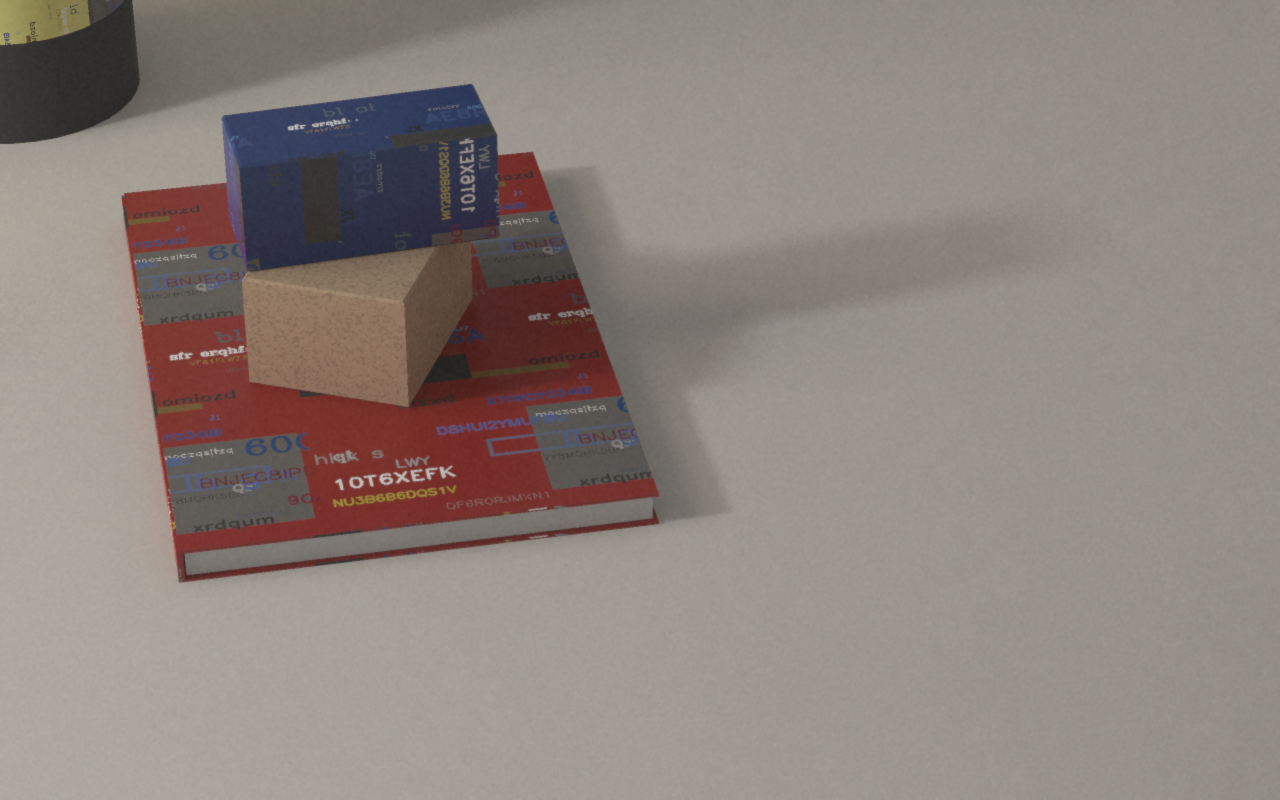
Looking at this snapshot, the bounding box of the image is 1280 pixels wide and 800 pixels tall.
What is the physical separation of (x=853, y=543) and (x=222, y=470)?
19.2 centimetres

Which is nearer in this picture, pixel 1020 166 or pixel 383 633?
pixel 383 633

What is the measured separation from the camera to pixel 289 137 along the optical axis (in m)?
0.992

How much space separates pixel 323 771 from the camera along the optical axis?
2.893 ft

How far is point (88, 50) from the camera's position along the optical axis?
1161mm

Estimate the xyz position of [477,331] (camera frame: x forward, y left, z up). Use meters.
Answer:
(1.044, 0.052, 0.022)

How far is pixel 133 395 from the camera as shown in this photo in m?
1.033

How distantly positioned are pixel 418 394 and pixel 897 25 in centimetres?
32.0

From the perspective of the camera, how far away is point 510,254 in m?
1.083

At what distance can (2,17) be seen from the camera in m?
1.139

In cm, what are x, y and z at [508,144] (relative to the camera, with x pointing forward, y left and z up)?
(116.8, 4.7, 9.2)

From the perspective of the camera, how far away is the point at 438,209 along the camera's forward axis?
1.004 meters

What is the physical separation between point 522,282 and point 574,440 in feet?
0.306

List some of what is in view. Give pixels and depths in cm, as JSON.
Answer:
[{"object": "book", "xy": [374, 469], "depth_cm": 98.0}]

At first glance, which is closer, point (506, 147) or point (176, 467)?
point (176, 467)

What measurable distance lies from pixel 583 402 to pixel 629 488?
0.158ft

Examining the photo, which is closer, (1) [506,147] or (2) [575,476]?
(2) [575,476]

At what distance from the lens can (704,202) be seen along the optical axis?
3.721ft
